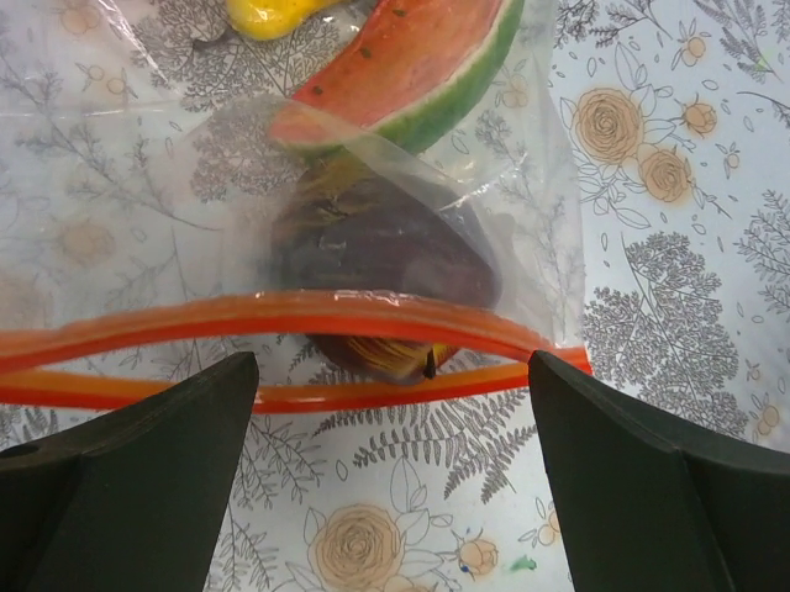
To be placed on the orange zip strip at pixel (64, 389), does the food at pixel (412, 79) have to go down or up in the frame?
down

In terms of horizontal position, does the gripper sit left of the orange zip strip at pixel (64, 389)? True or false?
false

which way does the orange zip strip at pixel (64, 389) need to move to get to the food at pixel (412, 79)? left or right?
right

